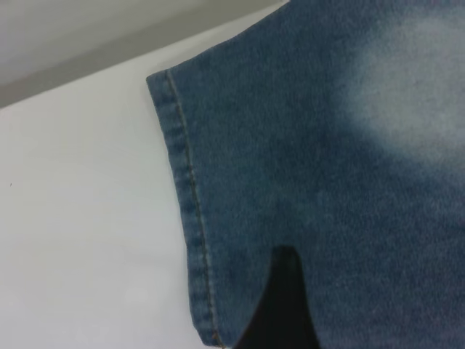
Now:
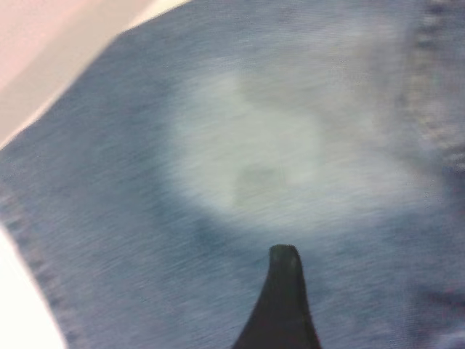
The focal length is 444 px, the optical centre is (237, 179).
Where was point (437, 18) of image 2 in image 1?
out of view
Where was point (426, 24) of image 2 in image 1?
out of view
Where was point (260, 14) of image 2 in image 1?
out of view
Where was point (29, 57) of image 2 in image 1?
out of view
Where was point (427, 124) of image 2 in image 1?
out of view
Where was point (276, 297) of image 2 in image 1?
on the gripper
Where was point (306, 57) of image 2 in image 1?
out of view
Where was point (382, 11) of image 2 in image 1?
out of view
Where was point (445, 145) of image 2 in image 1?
out of view
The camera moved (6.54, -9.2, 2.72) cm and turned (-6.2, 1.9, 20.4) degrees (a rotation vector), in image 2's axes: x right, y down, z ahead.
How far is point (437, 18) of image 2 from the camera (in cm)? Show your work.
Same point in image 1: out of view, so can't triangulate
Estimated depth ≈ 22.3 cm
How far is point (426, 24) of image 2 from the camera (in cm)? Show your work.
Same point in image 1: out of view, so can't triangulate
Estimated depth ≈ 22.4 cm
